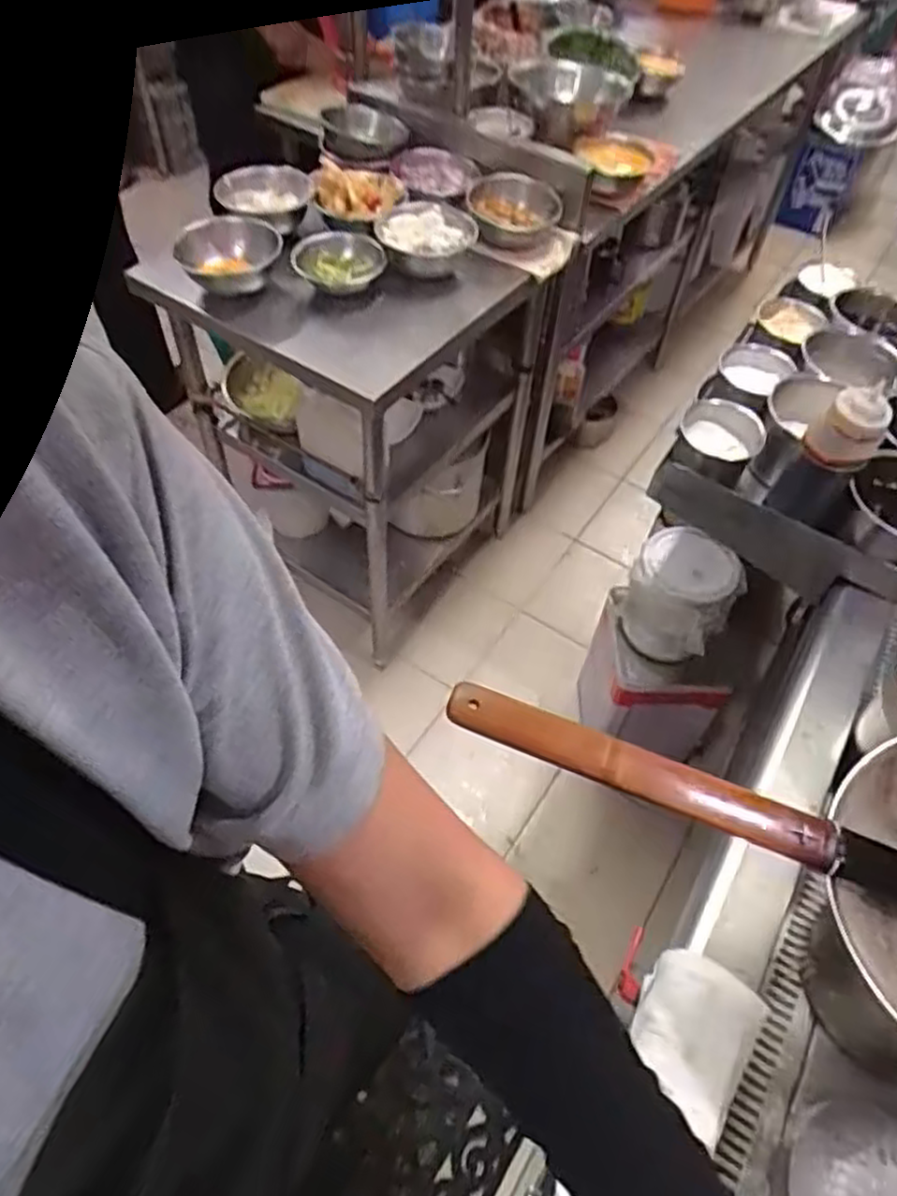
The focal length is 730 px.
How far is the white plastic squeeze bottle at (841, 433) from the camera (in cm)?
89.9
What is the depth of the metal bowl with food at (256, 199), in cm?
134.5
